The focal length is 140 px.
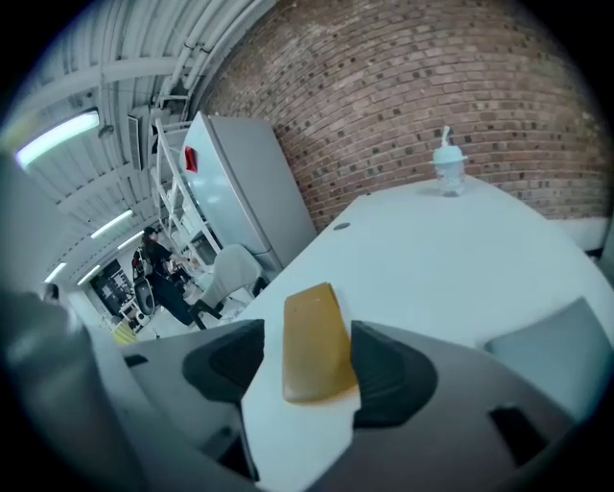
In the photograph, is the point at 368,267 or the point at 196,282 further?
the point at 196,282

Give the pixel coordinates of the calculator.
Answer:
(313,341)

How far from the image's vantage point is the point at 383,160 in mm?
775

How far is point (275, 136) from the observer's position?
949 millimetres

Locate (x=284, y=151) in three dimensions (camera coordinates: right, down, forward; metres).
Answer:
(-0.188, -0.807, 1.062)

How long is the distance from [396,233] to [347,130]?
871 millimetres

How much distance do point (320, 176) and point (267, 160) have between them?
0.41m

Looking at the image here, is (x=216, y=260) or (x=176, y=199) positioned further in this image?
(x=176, y=199)

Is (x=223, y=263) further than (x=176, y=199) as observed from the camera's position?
No

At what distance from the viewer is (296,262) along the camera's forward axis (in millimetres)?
381

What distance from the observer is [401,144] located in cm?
66.6

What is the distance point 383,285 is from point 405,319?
6.4 centimetres

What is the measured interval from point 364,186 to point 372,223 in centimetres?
66.6

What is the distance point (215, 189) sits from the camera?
72.9 centimetres

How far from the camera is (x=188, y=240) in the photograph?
157.9 cm

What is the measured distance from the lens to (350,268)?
10.64 inches

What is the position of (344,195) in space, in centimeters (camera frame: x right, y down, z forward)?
(28.5, -40.0, 103.4)

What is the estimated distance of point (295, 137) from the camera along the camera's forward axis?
95.9cm
